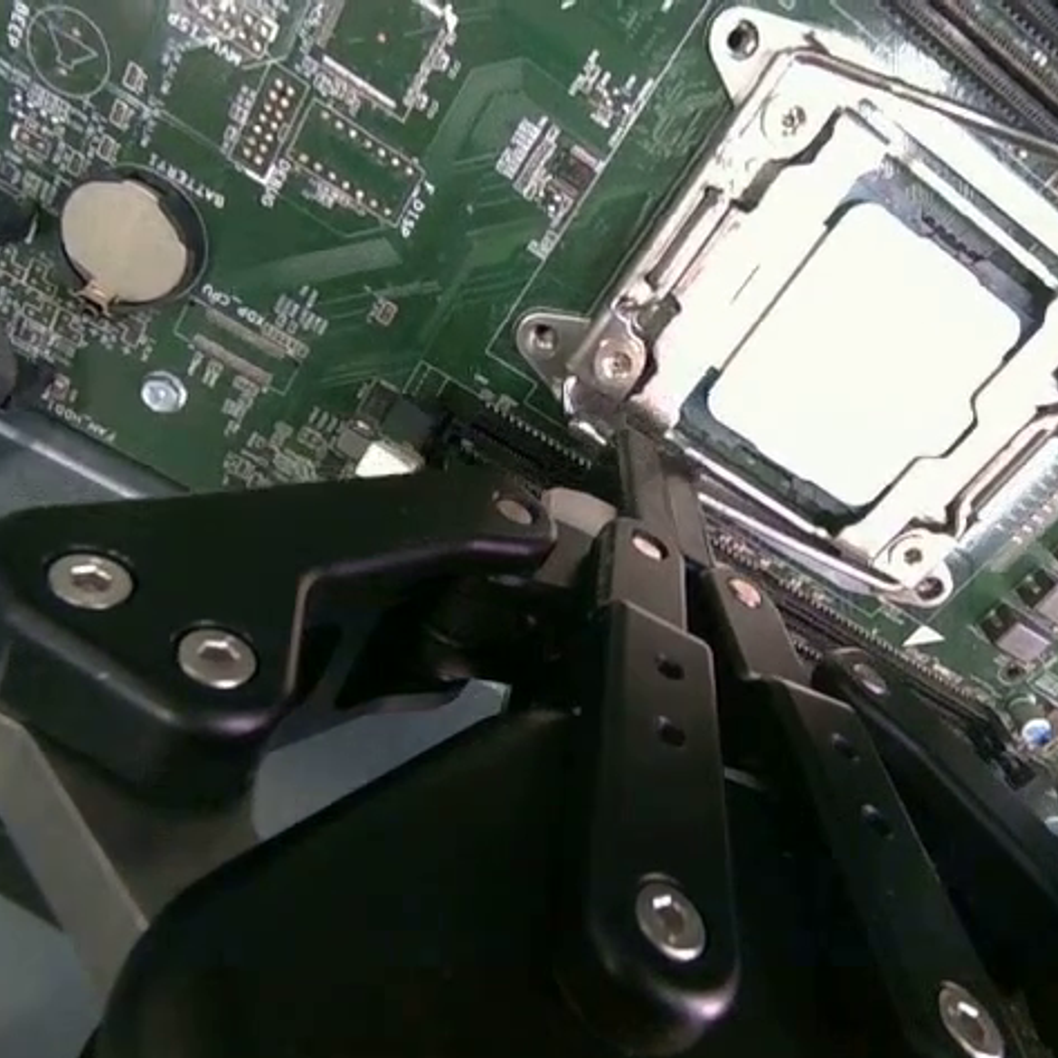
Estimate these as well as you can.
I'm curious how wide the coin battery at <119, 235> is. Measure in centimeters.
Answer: Roughly 2.4 cm.
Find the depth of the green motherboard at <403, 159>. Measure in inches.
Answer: It's 5.7 in away.
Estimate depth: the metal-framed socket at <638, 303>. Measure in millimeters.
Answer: Depth: 152 mm.
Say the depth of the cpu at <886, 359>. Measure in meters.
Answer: Estimated at 0.154 m.
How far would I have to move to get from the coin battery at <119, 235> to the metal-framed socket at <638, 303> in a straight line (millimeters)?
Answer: Just about 87 mm.
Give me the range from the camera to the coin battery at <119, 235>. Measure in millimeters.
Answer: Maybe 145 mm.
